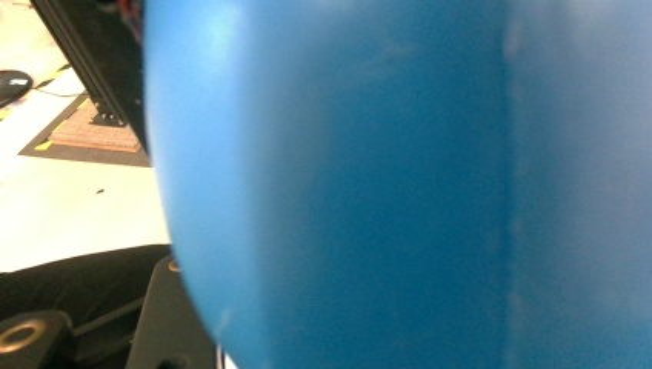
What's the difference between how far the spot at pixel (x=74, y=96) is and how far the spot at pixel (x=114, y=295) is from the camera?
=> Roughly 4.4 feet.
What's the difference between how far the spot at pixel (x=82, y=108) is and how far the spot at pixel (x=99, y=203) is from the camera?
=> Roughly 1.3 feet.
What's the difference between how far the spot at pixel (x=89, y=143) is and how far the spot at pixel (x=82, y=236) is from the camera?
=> Roughly 1.0 feet.
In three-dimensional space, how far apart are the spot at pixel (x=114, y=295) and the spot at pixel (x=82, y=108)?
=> About 5.5 feet apart.
